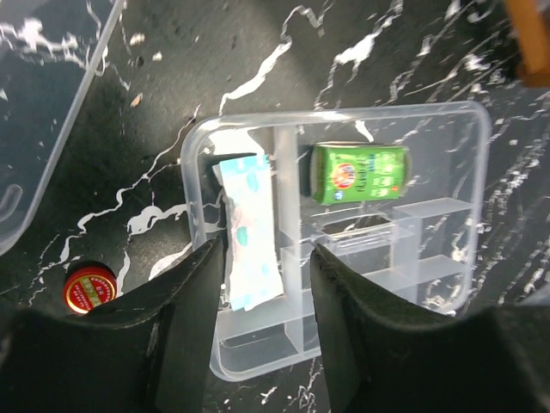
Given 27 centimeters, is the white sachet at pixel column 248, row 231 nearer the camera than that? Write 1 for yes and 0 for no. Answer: 1
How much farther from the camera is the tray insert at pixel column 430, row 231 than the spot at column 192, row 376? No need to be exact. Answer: by 17 centimeters
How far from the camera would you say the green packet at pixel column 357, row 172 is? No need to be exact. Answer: That's 20 centimeters.
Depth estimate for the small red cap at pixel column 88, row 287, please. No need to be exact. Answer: Close to 18 centimeters.
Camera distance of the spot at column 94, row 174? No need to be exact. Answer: About 17 centimeters.
